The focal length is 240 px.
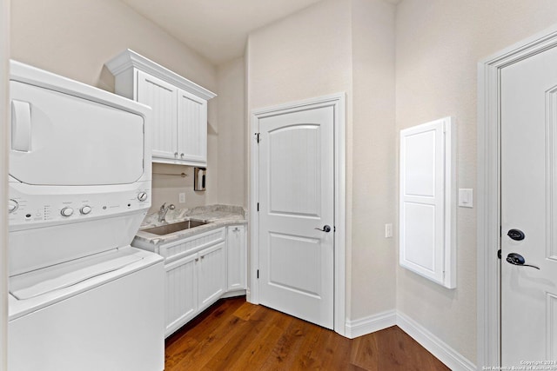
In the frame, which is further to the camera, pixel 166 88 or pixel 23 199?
pixel 166 88

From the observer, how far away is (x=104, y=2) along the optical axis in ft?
6.63

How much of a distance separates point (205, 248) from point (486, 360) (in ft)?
7.08

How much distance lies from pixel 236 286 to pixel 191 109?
1.92 m

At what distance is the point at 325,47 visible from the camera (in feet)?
6.95

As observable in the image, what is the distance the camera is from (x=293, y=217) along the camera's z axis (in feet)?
7.52

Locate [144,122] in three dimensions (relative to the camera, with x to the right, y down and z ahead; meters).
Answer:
(-0.91, -0.42, 1.63)

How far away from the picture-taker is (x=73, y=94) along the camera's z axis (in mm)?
1242

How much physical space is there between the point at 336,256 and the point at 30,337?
1.85m

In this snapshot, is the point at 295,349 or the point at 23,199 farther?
the point at 295,349

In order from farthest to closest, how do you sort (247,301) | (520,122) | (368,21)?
(247,301)
(368,21)
(520,122)

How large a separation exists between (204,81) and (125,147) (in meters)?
1.90

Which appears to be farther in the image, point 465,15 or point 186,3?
point 186,3

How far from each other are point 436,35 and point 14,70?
250cm

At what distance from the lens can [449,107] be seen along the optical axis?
5.56 feet

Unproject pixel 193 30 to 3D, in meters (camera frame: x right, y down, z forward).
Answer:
(-0.90, -1.65, 2.56)

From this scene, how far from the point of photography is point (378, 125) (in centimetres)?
209

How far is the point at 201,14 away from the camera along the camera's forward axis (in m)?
2.32

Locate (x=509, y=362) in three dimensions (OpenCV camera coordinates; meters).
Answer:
(1.34, 1.03, 1.39)

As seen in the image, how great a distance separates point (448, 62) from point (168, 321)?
2809mm

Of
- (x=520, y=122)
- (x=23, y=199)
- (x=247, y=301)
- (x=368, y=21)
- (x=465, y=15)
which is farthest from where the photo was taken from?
(x=247, y=301)

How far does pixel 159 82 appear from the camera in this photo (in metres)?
2.11

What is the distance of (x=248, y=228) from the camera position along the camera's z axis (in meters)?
2.58
